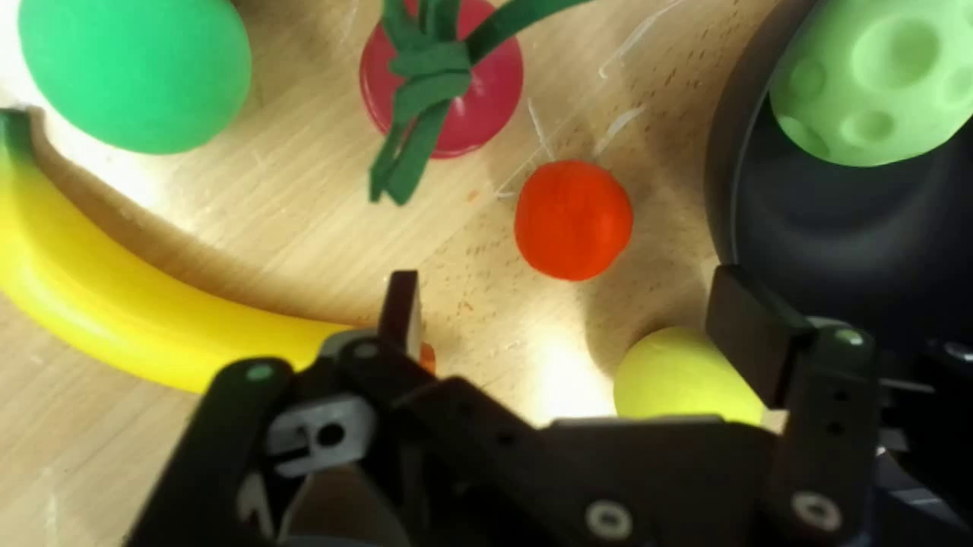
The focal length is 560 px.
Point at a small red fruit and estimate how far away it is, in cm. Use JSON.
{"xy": [573, 221], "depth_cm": 17.5}
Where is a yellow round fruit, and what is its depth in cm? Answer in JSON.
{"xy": [676, 379], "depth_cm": 21.9}
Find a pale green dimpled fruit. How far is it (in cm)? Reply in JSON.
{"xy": [882, 84], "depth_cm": 16.9}
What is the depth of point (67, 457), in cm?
25.8
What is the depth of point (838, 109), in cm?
17.9
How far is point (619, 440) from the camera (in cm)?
8.9
